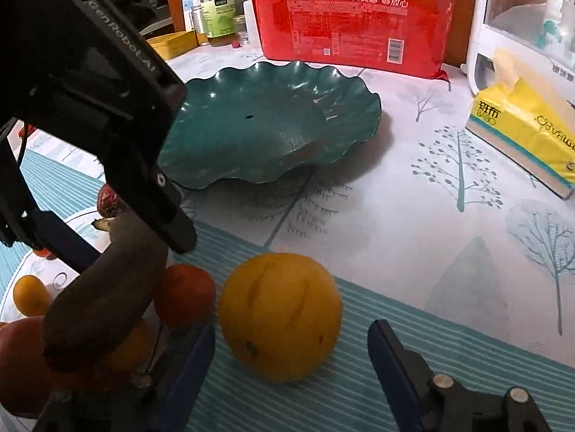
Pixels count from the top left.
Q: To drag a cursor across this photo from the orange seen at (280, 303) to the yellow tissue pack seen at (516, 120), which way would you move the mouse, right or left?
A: right
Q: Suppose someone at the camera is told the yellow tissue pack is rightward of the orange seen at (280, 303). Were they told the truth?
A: yes
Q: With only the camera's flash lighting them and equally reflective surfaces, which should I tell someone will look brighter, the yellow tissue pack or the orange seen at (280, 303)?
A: the orange
